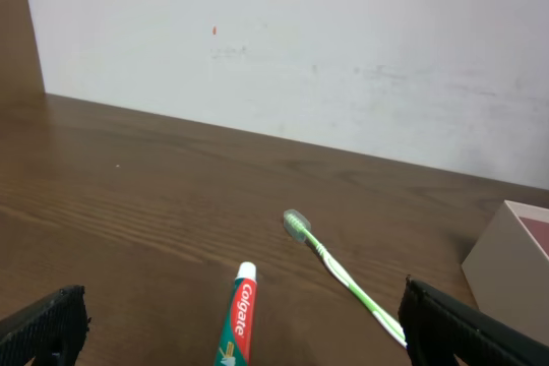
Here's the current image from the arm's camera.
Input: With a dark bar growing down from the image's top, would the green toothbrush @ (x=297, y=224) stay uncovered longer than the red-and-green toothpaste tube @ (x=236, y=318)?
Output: no
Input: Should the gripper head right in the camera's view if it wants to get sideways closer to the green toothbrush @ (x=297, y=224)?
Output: yes
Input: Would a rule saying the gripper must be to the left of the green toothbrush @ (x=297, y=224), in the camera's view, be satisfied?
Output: yes
